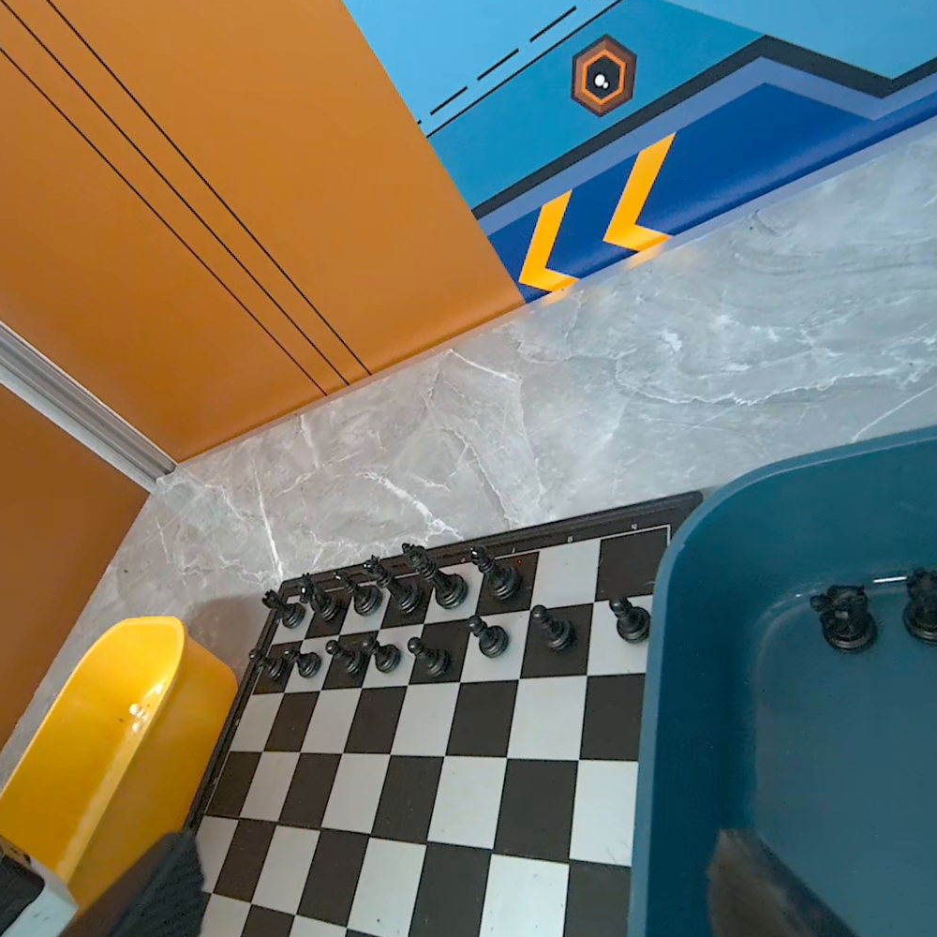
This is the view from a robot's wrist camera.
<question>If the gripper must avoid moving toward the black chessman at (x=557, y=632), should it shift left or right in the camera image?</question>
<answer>left</answer>
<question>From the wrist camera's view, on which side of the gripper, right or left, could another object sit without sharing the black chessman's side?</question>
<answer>left</answer>
